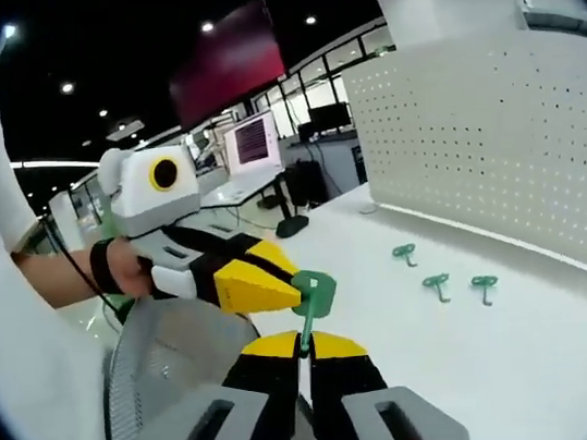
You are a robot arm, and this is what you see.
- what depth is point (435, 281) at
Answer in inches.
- Point (435, 281) sits about 11.5 inches away.
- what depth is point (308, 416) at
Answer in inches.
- Point (308, 416) sits about 7.4 inches away.
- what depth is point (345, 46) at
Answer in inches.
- Point (345, 46) sits about 129.7 inches away.
